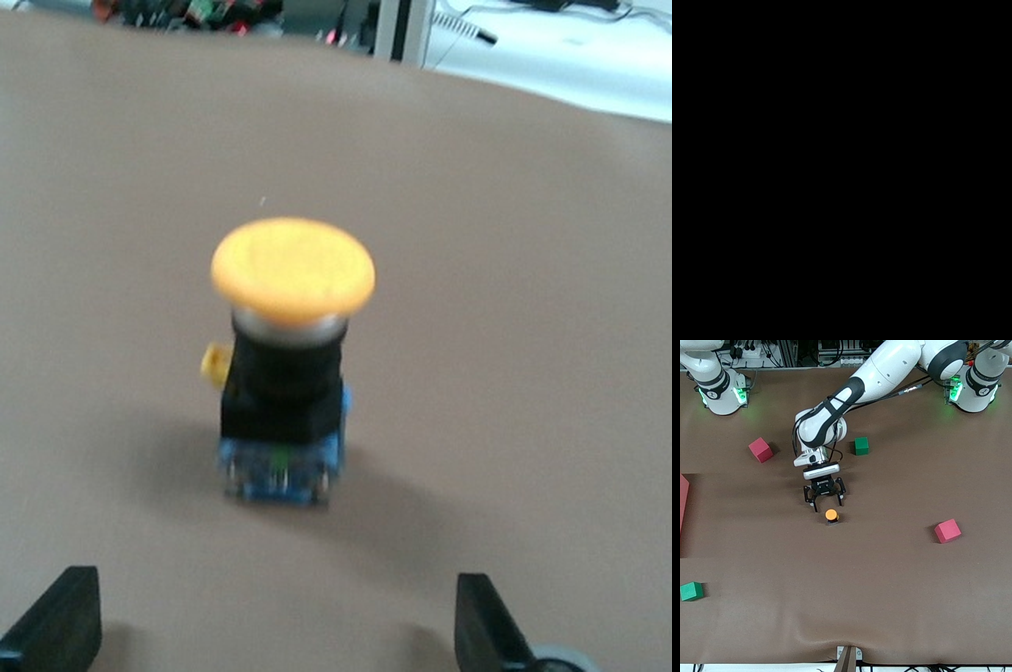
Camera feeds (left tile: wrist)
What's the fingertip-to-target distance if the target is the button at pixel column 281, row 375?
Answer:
That's about 6.6 centimeters.
